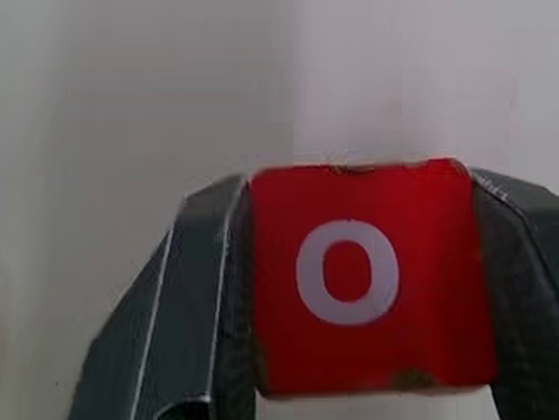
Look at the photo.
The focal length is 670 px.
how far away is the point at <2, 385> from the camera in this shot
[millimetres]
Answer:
~127mm
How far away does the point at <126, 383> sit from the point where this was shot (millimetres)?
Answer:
~63mm
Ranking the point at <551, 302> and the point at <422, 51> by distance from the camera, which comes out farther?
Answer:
the point at <422, 51>
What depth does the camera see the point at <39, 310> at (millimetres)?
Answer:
~129mm
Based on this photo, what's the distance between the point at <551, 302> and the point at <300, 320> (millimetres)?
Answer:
~34mm
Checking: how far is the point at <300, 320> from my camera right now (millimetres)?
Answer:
~90mm
